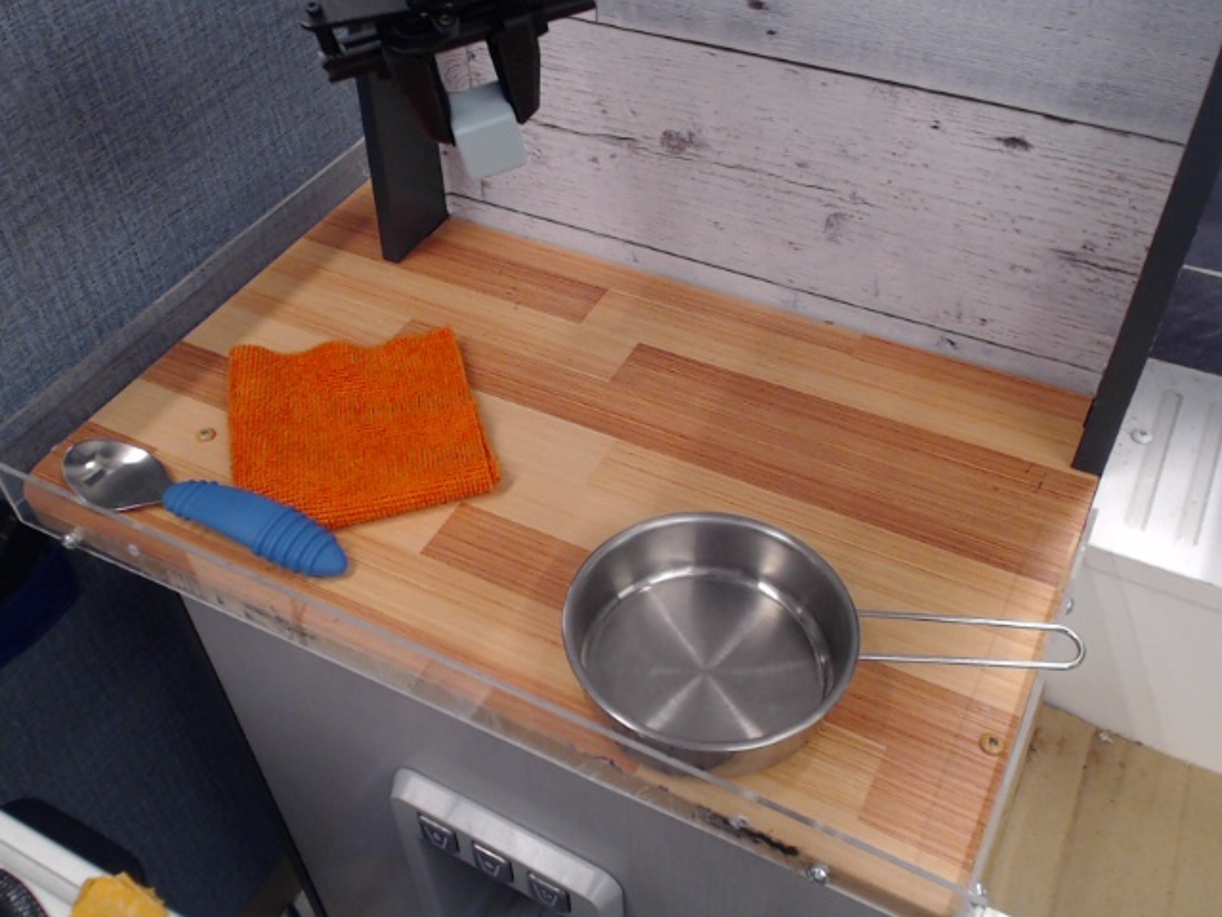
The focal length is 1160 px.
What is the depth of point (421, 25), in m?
0.426
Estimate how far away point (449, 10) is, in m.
0.404
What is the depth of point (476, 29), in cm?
42.6
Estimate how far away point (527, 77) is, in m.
0.441
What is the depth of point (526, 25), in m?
0.418
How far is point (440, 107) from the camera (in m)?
0.443
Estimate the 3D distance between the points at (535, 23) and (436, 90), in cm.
4.4
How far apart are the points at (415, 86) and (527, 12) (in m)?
0.050
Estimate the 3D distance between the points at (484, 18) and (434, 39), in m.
0.020
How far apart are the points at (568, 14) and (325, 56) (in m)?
0.090
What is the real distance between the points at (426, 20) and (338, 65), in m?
0.036
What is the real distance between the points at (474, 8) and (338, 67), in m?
0.054
